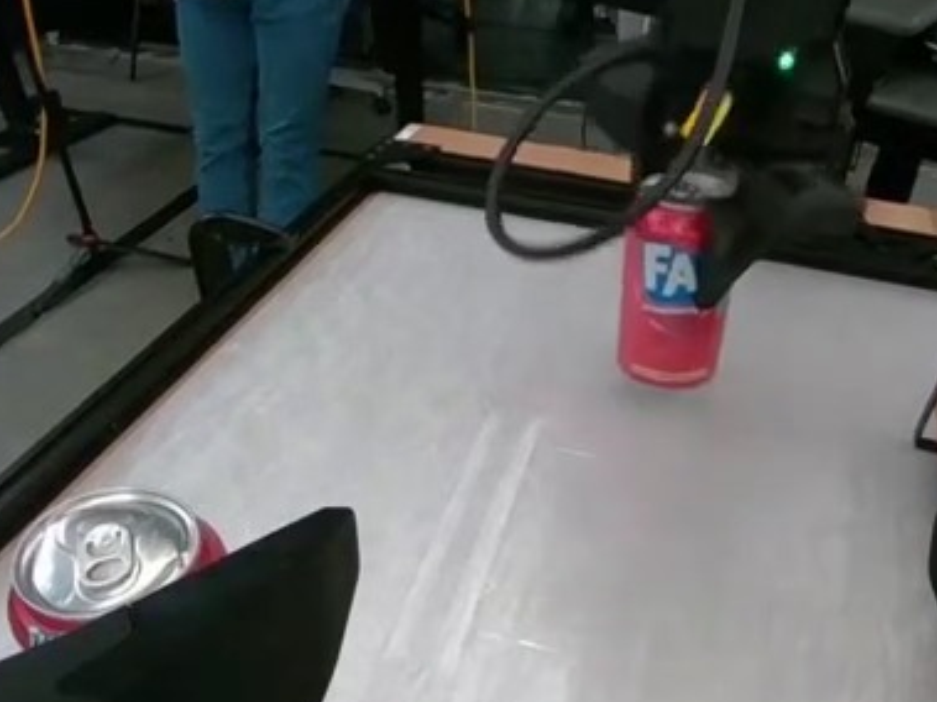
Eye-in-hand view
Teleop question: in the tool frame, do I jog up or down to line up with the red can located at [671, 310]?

Down.

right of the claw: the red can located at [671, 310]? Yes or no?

Yes.

